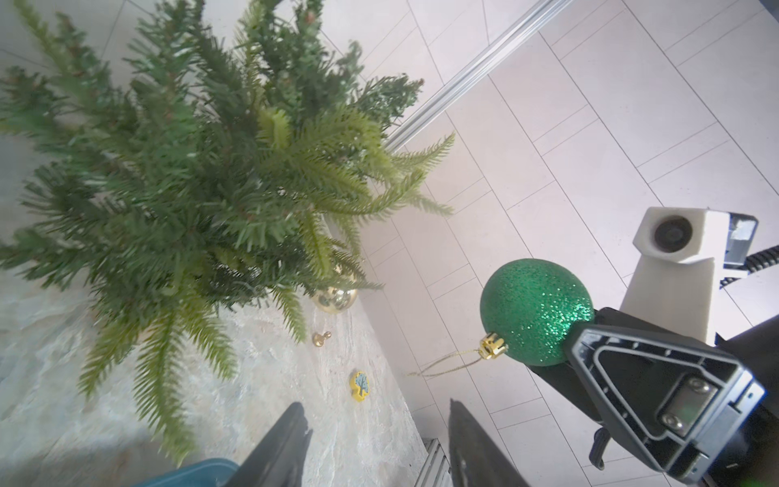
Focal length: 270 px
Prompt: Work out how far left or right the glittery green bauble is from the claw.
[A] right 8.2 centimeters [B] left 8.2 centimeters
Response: A

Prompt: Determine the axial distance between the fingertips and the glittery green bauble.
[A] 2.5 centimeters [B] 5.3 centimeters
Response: B

